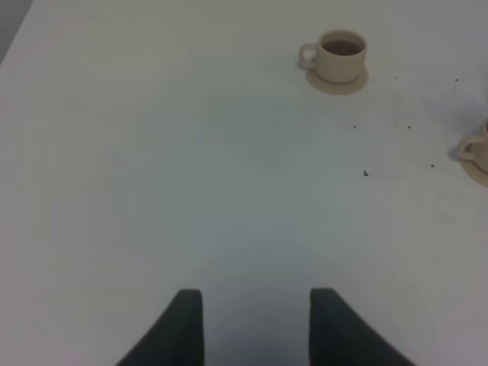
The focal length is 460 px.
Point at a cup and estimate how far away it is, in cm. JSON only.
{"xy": [341, 49], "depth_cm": 54.6}
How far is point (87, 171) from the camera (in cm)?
46.4
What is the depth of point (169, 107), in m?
0.522
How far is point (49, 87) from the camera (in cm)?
54.2
